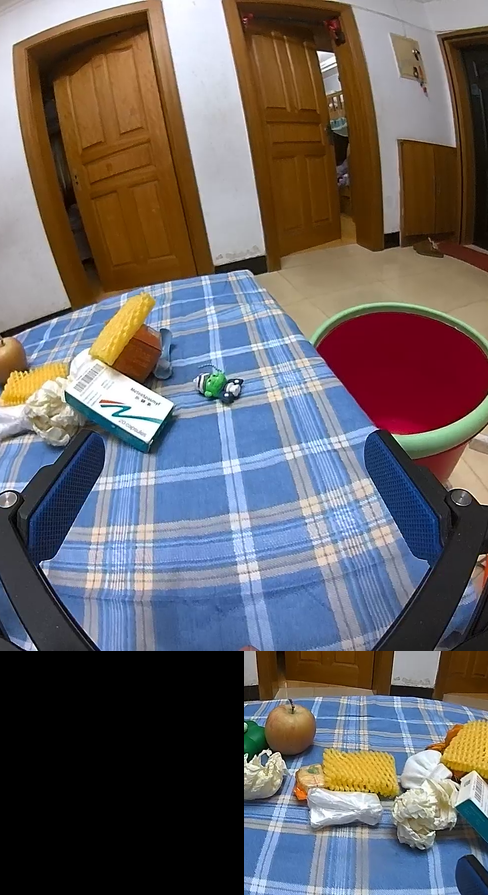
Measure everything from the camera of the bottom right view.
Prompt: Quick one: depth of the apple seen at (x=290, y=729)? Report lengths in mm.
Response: 300 millimetres

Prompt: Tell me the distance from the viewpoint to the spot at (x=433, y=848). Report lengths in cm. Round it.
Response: 23 centimetres

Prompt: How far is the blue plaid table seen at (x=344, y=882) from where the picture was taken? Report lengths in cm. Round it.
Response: 20 centimetres

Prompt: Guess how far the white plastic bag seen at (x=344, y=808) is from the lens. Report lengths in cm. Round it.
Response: 24 centimetres

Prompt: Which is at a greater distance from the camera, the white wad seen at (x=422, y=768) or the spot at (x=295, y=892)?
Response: The white wad seen at (x=422, y=768)

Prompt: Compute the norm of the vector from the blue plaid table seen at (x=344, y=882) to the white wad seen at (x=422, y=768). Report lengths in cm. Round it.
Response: 15 centimetres

